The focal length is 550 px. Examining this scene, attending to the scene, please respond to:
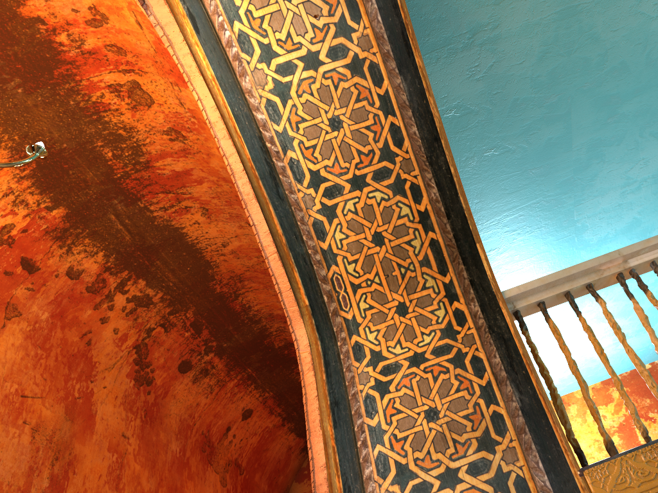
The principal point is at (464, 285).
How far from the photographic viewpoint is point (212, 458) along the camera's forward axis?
19.0ft

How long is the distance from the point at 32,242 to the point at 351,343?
269cm

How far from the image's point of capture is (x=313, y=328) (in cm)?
319

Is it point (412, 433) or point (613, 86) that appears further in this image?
point (613, 86)

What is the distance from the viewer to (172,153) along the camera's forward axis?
13.8ft

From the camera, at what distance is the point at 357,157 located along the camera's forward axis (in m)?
3.15

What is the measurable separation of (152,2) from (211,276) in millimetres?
2930

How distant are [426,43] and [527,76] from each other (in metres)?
0.76

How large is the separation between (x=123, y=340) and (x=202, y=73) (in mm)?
2873

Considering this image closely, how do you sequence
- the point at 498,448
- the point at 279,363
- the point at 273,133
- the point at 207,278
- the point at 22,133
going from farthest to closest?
the point at 279,363, the point at 207,278, the point at 22,133, the point at 273,133, the point at 498,448

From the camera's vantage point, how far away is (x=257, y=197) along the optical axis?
313cm

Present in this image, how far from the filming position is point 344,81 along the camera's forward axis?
9.92 feet

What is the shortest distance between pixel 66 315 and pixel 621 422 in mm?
6069

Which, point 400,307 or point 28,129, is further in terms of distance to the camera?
point 28,129

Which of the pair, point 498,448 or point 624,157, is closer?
point 498,448

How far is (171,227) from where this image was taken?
4690mm

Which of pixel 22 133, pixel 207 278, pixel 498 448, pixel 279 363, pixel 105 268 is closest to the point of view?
pixel 498 448

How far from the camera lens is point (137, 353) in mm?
4884

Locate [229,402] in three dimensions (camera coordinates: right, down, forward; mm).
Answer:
(-2535, 1296, 6052)

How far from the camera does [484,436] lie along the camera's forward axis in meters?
2.64

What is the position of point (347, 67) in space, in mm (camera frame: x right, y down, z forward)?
(-640, -1200, 3001)

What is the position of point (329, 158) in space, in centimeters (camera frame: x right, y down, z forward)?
(-76, -73, 313)

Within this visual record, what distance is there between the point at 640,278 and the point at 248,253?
11.7ft
